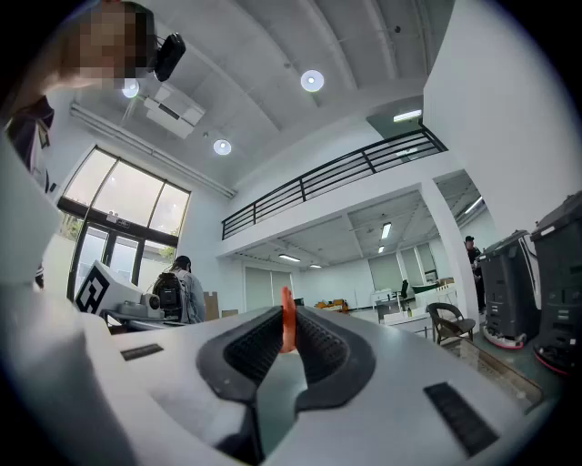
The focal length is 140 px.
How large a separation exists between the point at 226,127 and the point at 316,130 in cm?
261.5

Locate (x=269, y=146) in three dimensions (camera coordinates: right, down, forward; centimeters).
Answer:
(-70.8, -302.1, 401.4)

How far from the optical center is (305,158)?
3169mm

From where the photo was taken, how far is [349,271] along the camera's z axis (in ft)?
20.14

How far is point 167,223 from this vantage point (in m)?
3.17

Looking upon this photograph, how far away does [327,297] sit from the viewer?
6.33 metres

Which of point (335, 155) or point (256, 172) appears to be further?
point (256, 172)

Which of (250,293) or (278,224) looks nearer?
(278,224)

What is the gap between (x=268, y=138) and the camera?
3787 millimetres

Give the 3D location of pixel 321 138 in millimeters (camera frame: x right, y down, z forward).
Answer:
(786, -2552, 3056)

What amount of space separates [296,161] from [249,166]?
1947 millimetres

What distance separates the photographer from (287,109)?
10.140ft

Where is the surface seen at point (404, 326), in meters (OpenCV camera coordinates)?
(1.477, 1.160, 1.292)

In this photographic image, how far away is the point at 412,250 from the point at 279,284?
6.27 meters

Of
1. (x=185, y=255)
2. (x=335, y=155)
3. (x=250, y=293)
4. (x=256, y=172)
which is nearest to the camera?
(x=335, y=155)

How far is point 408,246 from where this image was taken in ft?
16.65

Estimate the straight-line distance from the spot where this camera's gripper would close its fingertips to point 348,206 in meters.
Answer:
2.28

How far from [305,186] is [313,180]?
215mm

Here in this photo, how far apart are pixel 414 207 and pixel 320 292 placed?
547.7cm

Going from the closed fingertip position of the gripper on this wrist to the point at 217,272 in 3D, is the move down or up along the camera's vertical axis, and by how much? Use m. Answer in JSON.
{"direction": "down", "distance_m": 0.972}

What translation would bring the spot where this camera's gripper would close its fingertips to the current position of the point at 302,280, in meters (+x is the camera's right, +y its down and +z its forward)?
(0.611, 2.267, 7.009)

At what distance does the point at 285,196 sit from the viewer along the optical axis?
3141 millimetres

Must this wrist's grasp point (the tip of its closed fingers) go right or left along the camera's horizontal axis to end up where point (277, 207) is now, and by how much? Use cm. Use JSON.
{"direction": "left", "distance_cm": 29.7}

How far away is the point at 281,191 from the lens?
10.750 feet

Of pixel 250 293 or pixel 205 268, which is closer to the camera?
pixel 205 268

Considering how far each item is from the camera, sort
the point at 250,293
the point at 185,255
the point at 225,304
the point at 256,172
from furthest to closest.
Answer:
the point at 250,293
the point at 256,172
the point at 225,304
the point at 185,255

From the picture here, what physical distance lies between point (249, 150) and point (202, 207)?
96.02 inches
